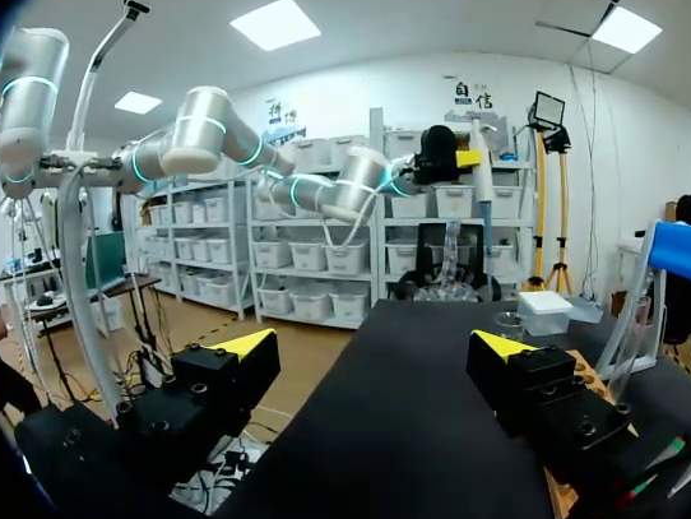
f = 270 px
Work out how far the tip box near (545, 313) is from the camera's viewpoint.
0.45 m
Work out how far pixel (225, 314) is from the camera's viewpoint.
2.63 m
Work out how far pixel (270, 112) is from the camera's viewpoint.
2.65 m
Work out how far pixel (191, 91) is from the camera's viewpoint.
0.42 m
